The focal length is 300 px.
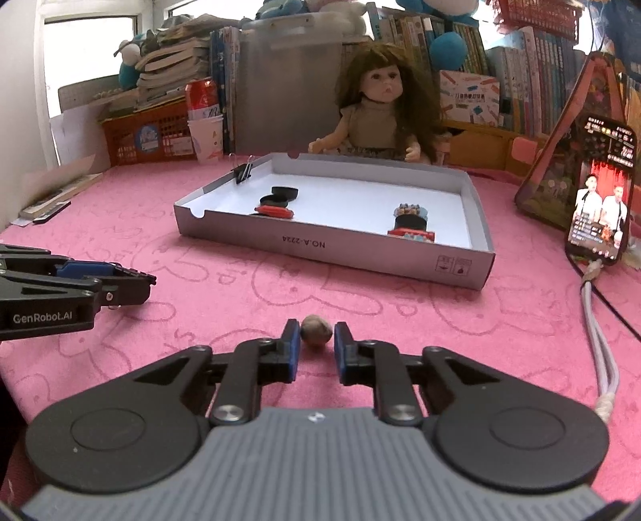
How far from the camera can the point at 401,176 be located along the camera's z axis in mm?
407

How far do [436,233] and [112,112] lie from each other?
88.3 centimetres

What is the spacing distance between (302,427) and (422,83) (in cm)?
50.3

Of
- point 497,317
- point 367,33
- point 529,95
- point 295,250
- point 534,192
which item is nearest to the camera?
point 497,317

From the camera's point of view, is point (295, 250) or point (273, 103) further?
point (273, 103)

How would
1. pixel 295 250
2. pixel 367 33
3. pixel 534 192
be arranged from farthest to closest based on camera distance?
pixel 367 33 → pixel 534 192 → pixel 295 250

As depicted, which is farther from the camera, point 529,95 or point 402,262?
point 529,95

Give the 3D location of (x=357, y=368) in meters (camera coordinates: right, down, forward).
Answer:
(0.013, 0.037, 0.093)

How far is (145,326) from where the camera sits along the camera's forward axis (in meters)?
0.188

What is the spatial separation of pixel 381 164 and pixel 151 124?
594mm

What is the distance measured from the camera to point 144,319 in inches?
7.66

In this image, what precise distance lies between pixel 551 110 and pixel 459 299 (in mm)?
525

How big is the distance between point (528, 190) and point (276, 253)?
0.336 meters

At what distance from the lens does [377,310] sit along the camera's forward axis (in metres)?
0.204

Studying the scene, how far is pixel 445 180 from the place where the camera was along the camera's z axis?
0.386 meters

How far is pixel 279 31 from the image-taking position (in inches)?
19.13

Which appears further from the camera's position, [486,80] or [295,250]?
[486,80]

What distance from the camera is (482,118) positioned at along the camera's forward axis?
1.480 feet

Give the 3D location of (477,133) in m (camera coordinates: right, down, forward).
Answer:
(0.295, -0.226, 0.461)

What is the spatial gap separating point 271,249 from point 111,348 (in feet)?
0.522

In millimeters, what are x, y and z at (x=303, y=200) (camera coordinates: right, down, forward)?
(-18, -70, 369)

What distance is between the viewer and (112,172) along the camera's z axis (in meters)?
0.613

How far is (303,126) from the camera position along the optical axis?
1.826 feet
